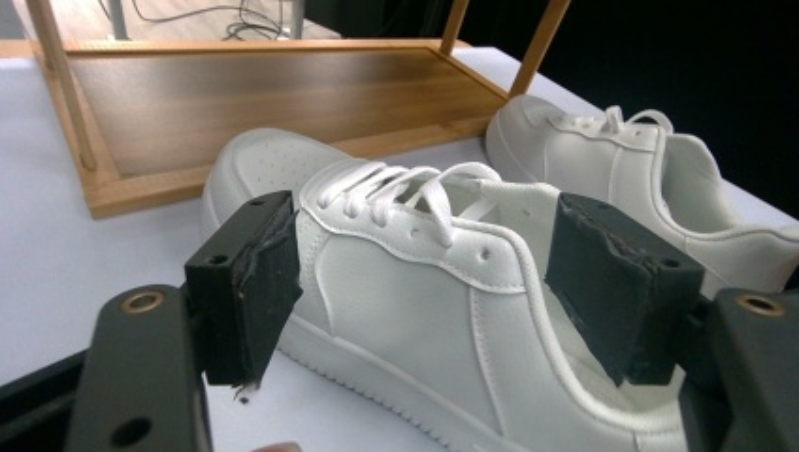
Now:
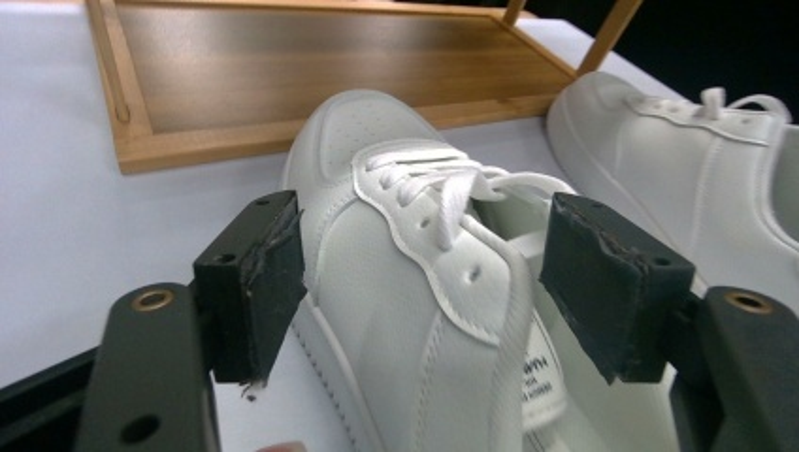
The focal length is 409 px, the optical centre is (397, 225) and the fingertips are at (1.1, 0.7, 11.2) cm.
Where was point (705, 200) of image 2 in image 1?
[615, 200]
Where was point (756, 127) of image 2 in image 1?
[646, 137]
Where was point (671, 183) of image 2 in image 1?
[589, 188]
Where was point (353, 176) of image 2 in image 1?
[312, 216]
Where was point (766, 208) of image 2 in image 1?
[660, 204]
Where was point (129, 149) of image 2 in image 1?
[98, 195]
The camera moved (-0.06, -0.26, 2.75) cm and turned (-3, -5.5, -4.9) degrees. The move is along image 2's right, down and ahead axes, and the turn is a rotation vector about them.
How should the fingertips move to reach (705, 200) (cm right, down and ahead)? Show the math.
Match in image 1: (615, 200)
Lens distortion: small
Corrected for the turn = (615, 200) rotated by (3, 5.5, 4.9) degrees = (672, 198)
Disparity in x = 672 - 705 = -33 px
Pixels from centre = 672 - 397 = 275 px
Depth = (focal length · move right - pixels from centre · move ahead) / disparity = (409 · (-0.06) - 275 · 2.75) / (-33) = (-24.54 - 756.25) / (-33) = -780.79 / (-33) = 23.7 cm
Right of the camera ≈ 18.1 cm
Down from the camera ≈ -1.4 cm
Offset = (right, down, depth) - fingertips = (18.1, -1.4, 23.7) - (1.1, 0.7, 11.2) = (17.0, -2.1, 12.5) cm
If I closed now, would that point be between the fingertips? no
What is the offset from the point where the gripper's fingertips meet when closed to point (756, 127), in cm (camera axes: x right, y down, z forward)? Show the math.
Match in image 1: (646, 137)
Lens distortion: small
Corrected for the turn = (646, 137) rotated by (3, 5.5, 4.9) degrees = (715, 133)
Disparity in x = 715 - 756 = -41 px
Pixels from centre = 715 - 397 = 318 px
Depth = (focal length · move right - pixels from centre · move ahead) / disparity = (409 · (-0.06) - 318 · 2.75) / (-41) = (-24.54 - 874.5) / (-41) = -899.04 / (-41) = 21.9 cm
Right of the camera ≈ 19.4 cm
Down from the camera ≈ -5.3 cm
Offset = (right, down, depth) - fingertips = (19.4, -5.3, 21.9) - (1.1, 0.7, 11.2) = (18.3, -6.0, 10.7) cm
If I closed now, would that point be between the fingertips? no
